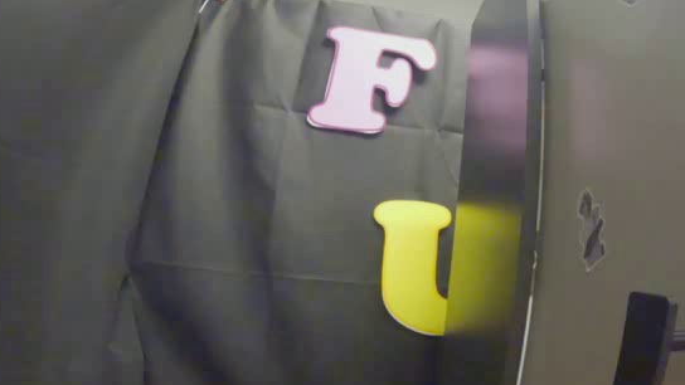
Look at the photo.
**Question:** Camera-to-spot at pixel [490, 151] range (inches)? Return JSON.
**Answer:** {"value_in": 19.8}

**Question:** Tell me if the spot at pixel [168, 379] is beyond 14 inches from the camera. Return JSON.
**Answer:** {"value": true}

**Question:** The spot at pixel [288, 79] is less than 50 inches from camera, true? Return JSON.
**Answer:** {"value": true}

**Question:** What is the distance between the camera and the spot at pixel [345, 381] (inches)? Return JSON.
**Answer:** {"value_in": 32.1}

